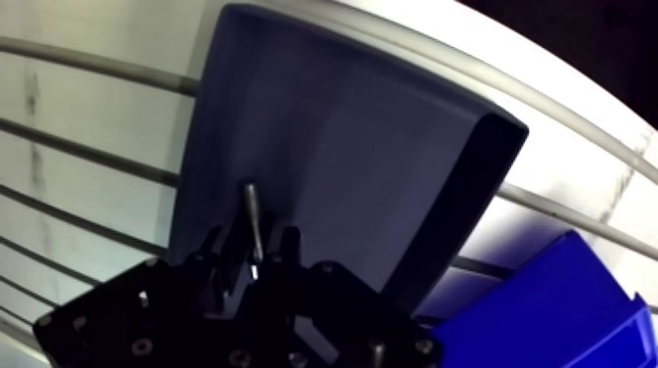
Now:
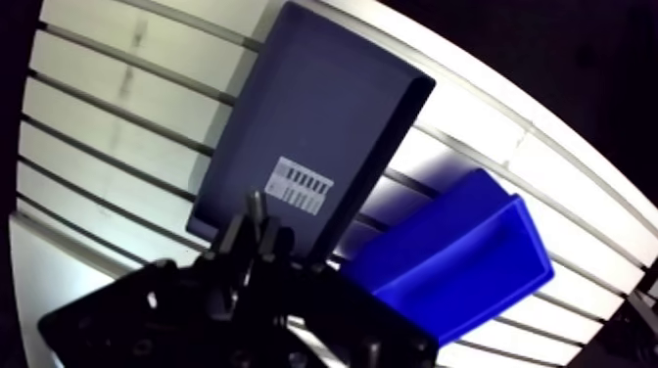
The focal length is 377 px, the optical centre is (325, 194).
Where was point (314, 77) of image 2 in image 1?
[305, 132]
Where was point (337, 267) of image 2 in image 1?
hidden
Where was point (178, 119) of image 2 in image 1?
[113, 213]
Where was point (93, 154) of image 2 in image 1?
[31, 255]
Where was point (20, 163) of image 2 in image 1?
out of view
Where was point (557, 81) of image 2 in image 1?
[593, 47]
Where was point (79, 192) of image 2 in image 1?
[33, 296]
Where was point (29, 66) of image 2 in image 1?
out of view
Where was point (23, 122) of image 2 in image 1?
out of view
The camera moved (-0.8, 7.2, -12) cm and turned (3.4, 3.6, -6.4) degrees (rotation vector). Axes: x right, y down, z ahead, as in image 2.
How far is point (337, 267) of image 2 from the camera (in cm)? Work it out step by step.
Match in image 1: hidden, so can't triangulate
Depth ≈ 36.3 cm
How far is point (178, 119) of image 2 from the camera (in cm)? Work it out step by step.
Match in image 1: (113, 213)
Lens distortion: too large to triangulate
Depth ≈ 30.3 cm
